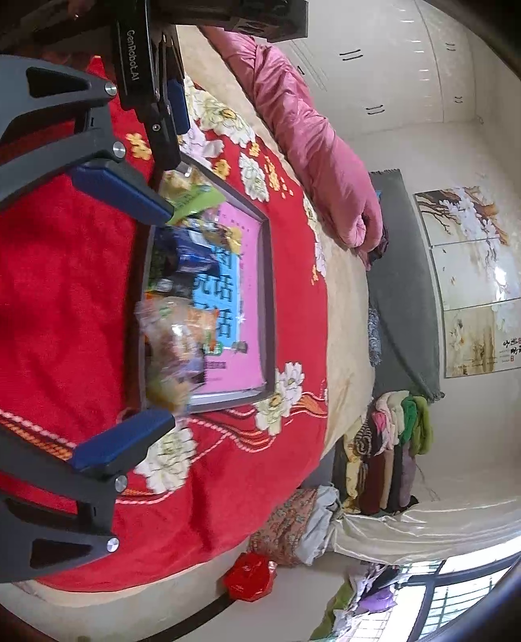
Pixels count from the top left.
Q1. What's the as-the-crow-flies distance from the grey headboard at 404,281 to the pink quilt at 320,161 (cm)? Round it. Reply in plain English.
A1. The pink quilt at 320,161 lies at a distance from the grey headboard at 404,281 of about 156 centimeters.

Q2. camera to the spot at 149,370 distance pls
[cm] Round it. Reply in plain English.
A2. From the viewpoint of this photo, the spot at 149,370 is 20 centimeters away.

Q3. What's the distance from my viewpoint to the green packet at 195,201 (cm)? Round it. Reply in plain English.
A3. From the viewpoint of this photo, the green packet at 195,201 is 24 centimeters away.

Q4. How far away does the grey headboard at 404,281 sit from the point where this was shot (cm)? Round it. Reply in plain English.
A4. The image puts the grey headboard at 404,281 at a depth of 174 centimeters.

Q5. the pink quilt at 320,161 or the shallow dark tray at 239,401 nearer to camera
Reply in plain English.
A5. Of the pink quilt at 320,161 and the shallow dark tray at 239,401, the shallower in depth is the shallow dark tray.

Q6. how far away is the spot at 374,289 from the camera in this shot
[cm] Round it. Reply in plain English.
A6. The depth at the spot at 374,289 is 184 centimeters.

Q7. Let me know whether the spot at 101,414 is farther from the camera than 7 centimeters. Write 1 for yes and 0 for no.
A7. 1

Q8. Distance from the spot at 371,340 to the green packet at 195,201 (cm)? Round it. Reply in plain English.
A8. The 3D distance between the green packet at 195,201 and the spot at 371,340 comes to 170 centimeters.

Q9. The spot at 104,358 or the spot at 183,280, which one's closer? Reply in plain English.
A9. Of the spot at 183,280 and the spot at 104,358, the lower depth value goes to the spot at 104,358.

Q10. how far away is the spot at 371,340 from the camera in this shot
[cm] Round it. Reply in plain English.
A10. The distance from the camera to the spot at 371,340 comes out to 159 centimeters.

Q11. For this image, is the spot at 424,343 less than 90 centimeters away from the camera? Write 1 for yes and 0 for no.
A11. 0

